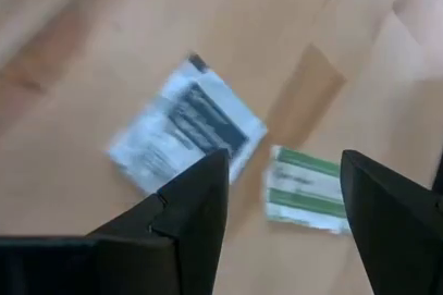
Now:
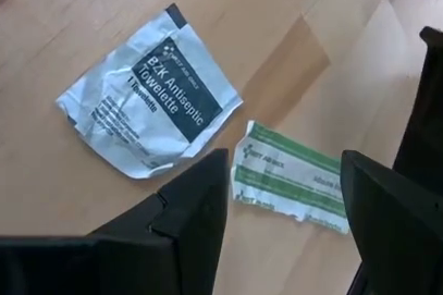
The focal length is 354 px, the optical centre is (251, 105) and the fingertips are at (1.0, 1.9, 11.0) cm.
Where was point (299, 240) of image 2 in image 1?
[338, 251]
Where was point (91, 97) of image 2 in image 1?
[137, 145]
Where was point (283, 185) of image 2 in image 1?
[315, 201]
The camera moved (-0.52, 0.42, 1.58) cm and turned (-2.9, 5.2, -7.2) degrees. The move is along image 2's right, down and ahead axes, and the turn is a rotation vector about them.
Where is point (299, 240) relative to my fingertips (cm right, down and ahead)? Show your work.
Same point in image 1: (338, 251)
Lens distortion: small
Corrected for the turn = (338, 251) rotated by (2.9, -5.2, 7.2) degrees = (286, 236)
Shift in x = 286 − 299 = -13 px
Pixels from centre = 286 − 251 = 35 px
Depth = (focal length × move right − pixels from centre × move ahead) ÷ shift = (354 × (-0.52) − 35 × 1.58) ÷ (-13) = (-184.08 − 55.3) ÷ (-13) = -239.38 ÷ (-13) = 18.4 cm
Right of the camera = (x − centre x) × depth ÷ focal length = (299 − 251) × 18.4 ÷ 354 = 2.5 cm
Down from the camera = (y − centre y) × depth ÷ focal length = (240 − 105) × 18.4 ÷ 354 = 7.0 cm
From the fingertips = (right, down, depth) − fingertips = (2.5, 7.0, 18.4) − (1.0, 1.9, 11.0) = (1.5, 5.1, 7.4) cm
Between the fingers? no
